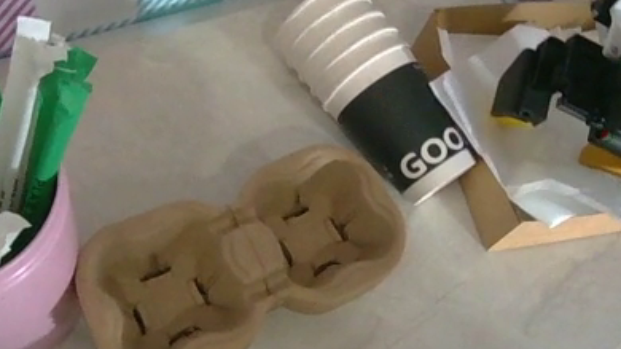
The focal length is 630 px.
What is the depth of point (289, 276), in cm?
43.2
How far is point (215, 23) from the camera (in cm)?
58.1
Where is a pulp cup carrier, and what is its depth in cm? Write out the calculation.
Pixel: (238, 266)
Endpoints: (91, 329), (389, 195)
Apparent size = sqrt((389 - 91)^2 + (329 - 195)^2) = 327 px
True size: about 21.3 cm
Distance = focal length * true size / apparent size = 630 * 21.3 / 327 = 41.0 cm
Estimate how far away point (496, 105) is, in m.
0.486
